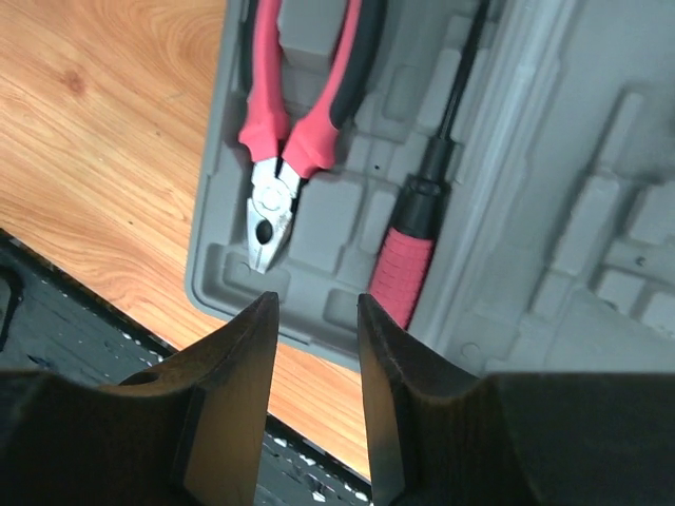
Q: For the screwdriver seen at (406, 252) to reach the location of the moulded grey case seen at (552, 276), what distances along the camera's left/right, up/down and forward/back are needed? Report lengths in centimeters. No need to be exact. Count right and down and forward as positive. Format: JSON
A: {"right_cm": 6, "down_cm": 1, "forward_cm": 0}
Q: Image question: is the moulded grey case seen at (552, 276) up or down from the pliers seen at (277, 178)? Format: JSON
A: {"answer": "down"}
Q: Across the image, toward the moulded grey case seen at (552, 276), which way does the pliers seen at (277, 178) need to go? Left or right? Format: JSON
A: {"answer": "right"}
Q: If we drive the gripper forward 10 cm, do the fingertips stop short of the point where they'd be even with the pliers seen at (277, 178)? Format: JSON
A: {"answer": false}
